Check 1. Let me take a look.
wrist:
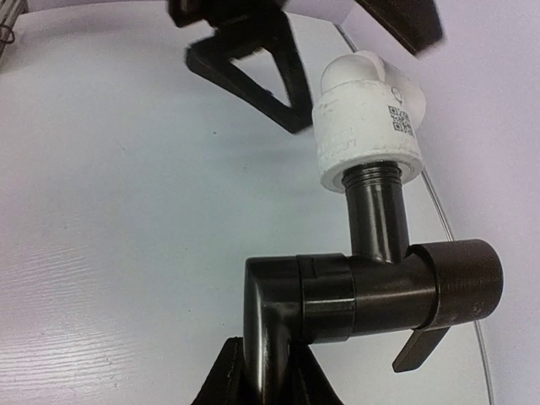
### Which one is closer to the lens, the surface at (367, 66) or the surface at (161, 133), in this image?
the surface at (367, 66)

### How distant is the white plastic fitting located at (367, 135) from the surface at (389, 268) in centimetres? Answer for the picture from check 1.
4.0 cm

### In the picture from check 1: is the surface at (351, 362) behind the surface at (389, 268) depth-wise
yes

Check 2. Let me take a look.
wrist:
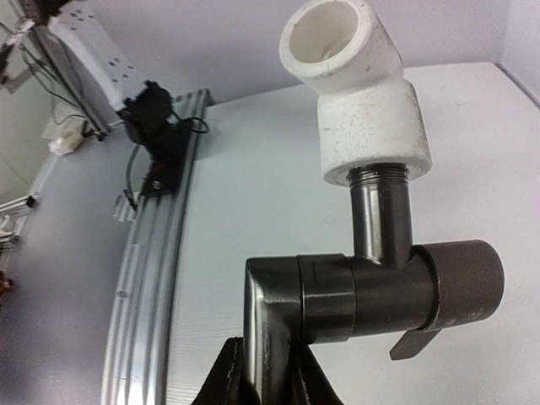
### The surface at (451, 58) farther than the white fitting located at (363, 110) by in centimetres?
44.7 cm

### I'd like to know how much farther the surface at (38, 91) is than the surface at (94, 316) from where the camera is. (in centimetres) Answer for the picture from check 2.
62.8 cm

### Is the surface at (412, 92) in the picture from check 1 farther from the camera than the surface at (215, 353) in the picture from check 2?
no

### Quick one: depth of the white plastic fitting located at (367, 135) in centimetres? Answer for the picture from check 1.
8.2 cm

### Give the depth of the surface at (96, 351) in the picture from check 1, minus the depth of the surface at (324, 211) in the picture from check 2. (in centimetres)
-16.7 cm

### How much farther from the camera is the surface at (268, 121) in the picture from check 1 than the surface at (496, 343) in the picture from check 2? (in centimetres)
18.7 cm

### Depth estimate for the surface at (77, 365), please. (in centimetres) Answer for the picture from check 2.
32.9 cm

